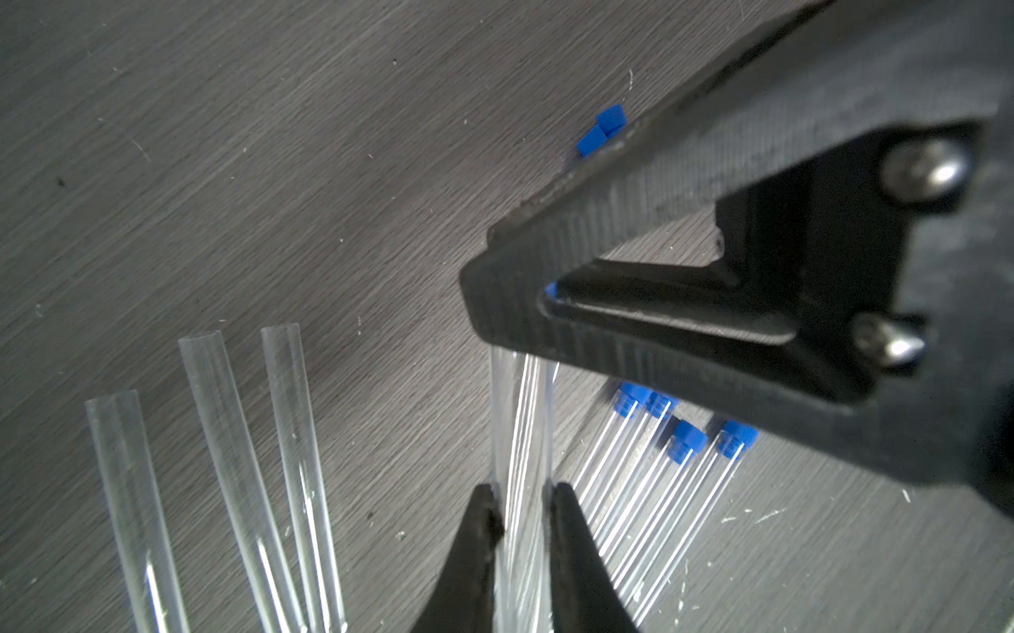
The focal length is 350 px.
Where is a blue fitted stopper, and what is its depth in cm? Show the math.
Location: (688, 444)
Edges: (675, 461), (696, 427)
Apparent size = sqrt((696 - 675)^2 + (461 - 427)^2) = 40 px
Physical size: about 2.1 cm
Depth = focal length * physical size / apparent size = 350 * 2.1 / 40 = 18.4 cm
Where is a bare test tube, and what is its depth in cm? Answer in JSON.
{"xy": [202, 348], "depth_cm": 17.1}
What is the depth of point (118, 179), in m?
0.17
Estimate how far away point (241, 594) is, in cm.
16.7
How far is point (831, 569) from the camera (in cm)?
21.5
